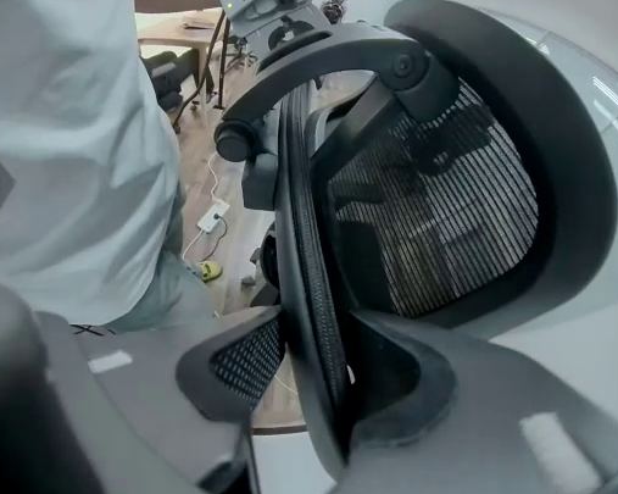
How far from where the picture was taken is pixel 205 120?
1.163 m

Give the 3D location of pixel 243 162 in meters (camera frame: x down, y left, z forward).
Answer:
(-0.599, 0.487, 1.218)

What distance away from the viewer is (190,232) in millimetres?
971

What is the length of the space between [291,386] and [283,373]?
76 mm

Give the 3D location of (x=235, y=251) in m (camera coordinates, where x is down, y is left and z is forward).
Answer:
(0.033, 0.413, 1.019)

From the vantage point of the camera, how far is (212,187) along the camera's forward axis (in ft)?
3.580

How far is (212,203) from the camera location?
1054mm

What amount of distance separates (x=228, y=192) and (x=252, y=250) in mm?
426

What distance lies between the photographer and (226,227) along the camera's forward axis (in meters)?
1.043

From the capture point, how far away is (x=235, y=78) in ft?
5.137

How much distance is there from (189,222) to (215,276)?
365 millimetres

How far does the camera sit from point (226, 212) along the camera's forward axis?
3.506ft

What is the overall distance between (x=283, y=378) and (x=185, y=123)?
75.94 inches

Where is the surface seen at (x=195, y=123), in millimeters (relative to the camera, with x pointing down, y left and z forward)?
(-993, 971, 1209)

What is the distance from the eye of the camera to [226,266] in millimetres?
981

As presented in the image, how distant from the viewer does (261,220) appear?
1.128 m
